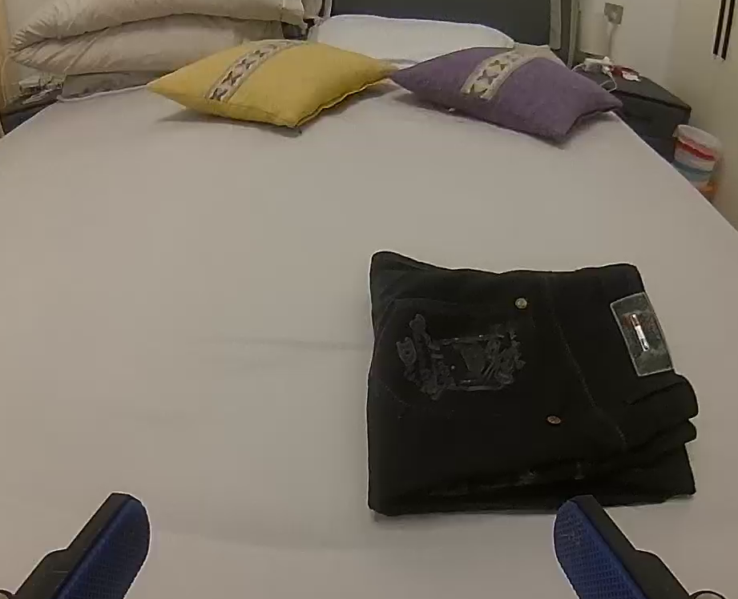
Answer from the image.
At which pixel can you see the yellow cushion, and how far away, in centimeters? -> (278, 82), 91.1 cm
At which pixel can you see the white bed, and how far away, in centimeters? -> (124, 339), 36.2 cm
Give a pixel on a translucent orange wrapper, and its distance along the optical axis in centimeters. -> Can't see any translucent orange wrapper
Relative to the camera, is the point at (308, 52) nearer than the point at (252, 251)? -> Nope
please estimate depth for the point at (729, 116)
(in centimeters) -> 155.9
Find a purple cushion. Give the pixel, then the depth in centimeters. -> (510, 90), 93.8 cm
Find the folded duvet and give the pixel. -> (174, 14)
